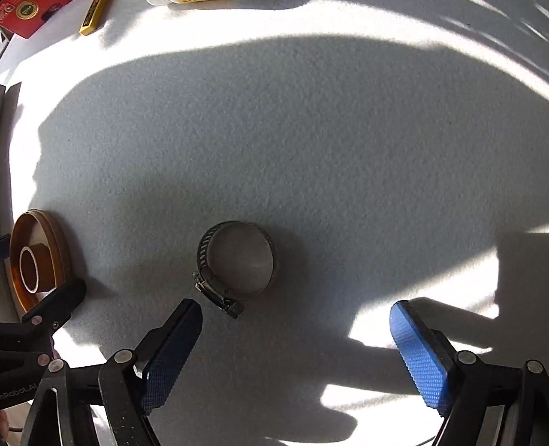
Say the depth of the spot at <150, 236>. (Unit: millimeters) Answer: 153 mm
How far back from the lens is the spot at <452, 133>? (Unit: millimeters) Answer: 131 mm
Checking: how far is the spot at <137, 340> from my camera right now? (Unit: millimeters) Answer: 155 mm
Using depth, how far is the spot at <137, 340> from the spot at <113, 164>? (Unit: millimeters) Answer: 123 mm
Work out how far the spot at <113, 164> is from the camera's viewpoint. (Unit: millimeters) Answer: 156 mm
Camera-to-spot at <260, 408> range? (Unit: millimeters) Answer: 146 mm
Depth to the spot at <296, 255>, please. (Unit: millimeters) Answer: 143 mm
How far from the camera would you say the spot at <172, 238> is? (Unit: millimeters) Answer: 151 mm
